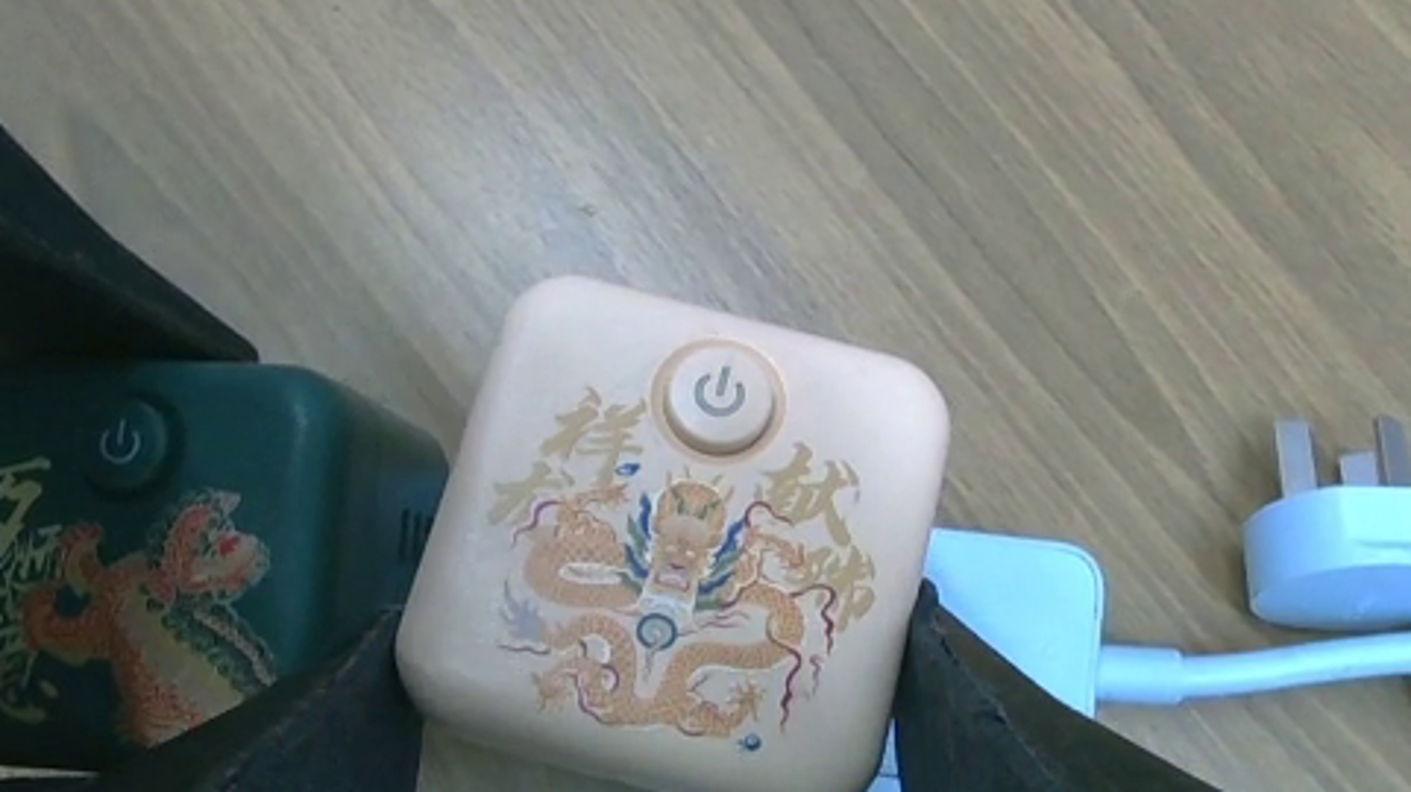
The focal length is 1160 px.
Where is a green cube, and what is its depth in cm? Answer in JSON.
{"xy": [124, 579], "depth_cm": 15.1}
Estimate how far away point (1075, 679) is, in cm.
20.6
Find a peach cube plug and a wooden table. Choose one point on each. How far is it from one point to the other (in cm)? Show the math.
Peach cube plug: pixel (682, 541), depth ≈ 13.1 cm
Wooden table: pixel (1078, 68), depth ≈ 24.4 cm
Difference in the image plane ≈ 12.5 cm
Depth difference = 24.4 − 13.1 = 11.3 cm
Distance = √(difference in the image plane² + depth difference²) = √(12.5² + 11.3²) = 16.9 cm
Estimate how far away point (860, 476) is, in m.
0.135
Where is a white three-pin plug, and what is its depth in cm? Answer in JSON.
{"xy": [1356, 541], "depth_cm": 19.8}
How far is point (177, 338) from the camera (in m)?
0.161
